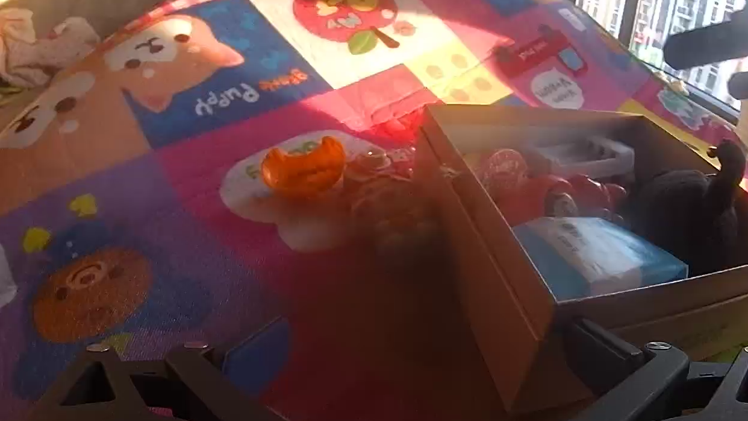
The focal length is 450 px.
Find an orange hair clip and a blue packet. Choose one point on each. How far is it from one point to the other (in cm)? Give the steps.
Orange hair clip: at (302, 169), depth ≈ 30.0 cm
Blue packet: at (597, 254), depth ≈ 20.1 cm
Offset in the image plane ≈ 17.2 cm
Depth offset = 30.0 - 20.1 = 9.9 cm
Straight-line distance = √(offset in the image plane² + depth offset²) = √(17.2² + 9.9²) = 19.8 cm
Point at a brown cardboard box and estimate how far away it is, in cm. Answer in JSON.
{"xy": [652, 294], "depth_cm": 15.2}
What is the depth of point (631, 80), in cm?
62.9
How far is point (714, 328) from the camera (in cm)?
18.9
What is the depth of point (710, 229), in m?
0.22
